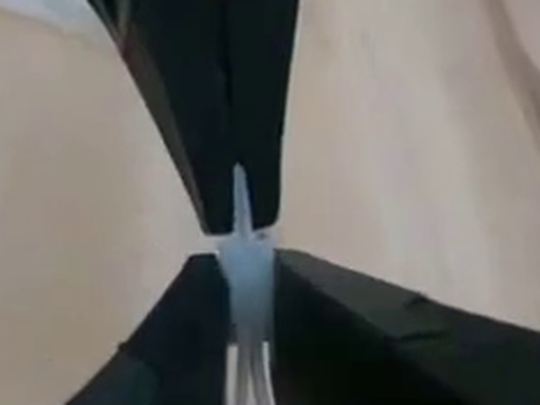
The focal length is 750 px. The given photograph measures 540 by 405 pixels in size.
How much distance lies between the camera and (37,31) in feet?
1.03

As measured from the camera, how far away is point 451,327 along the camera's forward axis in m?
0.07

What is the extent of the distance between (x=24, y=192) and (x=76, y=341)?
6.2 cm

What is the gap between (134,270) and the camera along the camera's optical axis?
0.909 feet

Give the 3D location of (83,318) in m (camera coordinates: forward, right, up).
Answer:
(0.264, -0.067, -0.042)

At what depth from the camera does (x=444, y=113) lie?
1.144ft

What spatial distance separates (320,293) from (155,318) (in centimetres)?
1.9

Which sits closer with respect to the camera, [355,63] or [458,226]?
[458,226]

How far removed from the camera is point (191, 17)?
107mm

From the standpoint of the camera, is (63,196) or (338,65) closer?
(63,196)

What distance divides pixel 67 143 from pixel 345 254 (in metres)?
0.12

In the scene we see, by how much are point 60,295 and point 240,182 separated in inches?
6.81

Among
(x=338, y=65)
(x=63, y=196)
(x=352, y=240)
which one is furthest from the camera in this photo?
(x=338, y=65)

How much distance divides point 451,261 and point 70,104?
16.8 cm

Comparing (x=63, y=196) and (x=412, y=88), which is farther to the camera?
(x=412, y=88)

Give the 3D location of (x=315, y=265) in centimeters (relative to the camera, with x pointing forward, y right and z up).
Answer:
(9.8, 0.5, -0.8)

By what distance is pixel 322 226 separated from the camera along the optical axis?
1.004 ft

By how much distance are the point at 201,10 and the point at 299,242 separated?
0.20m

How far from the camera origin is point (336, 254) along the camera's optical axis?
30.2 cm

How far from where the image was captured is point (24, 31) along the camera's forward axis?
1.020 ft

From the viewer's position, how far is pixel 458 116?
0.35 meters

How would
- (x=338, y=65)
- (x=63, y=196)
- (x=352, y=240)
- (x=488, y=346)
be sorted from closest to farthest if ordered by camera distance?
(x=488, y=346), (x=63, y=196), (x=352, y=240), (x=338, y=65)

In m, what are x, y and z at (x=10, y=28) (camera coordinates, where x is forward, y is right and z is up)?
(0.310, -0.114, 0.076)
